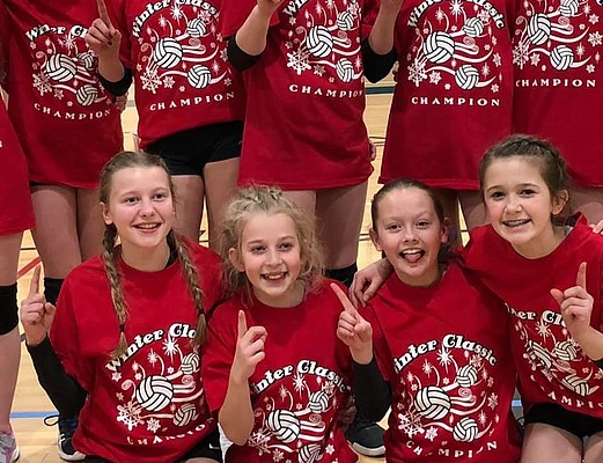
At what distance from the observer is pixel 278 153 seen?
2850mm

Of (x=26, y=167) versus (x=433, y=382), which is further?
(x=26, y=167)

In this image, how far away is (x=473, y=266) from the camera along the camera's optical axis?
8.66 ft

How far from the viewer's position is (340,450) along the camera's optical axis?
2686mm

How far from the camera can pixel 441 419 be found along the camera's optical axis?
265cm

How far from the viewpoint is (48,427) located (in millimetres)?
3633

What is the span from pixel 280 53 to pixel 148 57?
14.7 inches

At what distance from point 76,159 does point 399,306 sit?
1.07m

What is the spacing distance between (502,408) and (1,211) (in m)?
1.40

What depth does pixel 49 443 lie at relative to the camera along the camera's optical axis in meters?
3.51

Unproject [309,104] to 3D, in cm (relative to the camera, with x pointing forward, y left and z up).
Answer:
(284, -2, 32)

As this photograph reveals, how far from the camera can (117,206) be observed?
2.62m

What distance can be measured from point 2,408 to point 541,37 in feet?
6.01

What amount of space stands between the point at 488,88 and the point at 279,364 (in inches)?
33.7

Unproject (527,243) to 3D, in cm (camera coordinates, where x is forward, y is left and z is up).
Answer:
(253, -51, -3)

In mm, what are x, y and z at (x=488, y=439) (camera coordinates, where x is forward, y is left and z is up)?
(2657, -434, -478)

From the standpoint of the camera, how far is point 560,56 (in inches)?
108

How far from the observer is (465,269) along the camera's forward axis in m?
2.67

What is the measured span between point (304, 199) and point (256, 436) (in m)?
0.61
